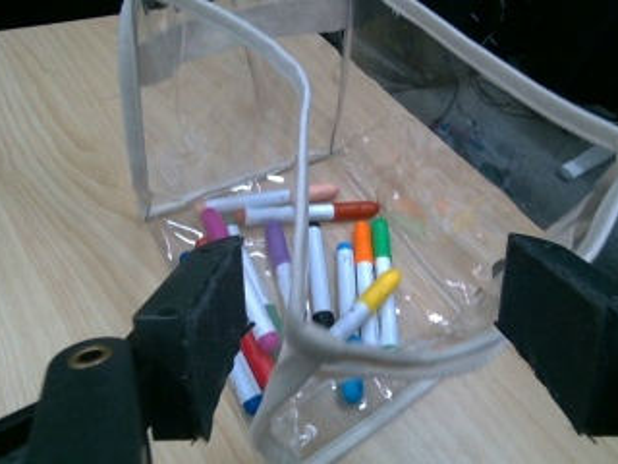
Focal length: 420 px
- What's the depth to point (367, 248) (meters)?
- 0.365 m
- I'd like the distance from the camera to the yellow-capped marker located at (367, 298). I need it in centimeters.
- 32.9 cm
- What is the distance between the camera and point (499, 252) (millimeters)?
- 404 mm
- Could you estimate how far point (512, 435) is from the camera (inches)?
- 11.8 in
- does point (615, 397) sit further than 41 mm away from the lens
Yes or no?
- yes
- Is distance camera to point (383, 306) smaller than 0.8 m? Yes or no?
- yes
